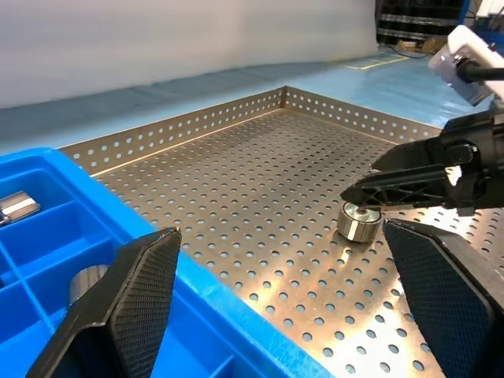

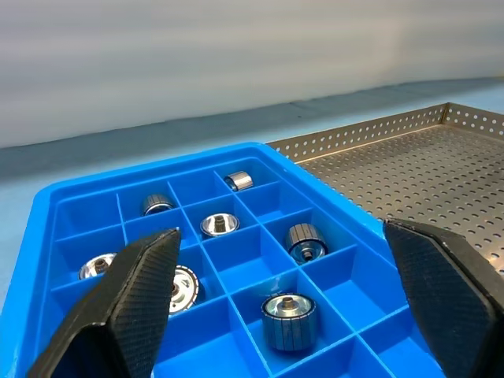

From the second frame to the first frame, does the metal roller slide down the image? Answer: No
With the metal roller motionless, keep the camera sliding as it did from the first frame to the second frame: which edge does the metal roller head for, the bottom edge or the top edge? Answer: The bottom edge
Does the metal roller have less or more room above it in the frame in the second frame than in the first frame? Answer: More
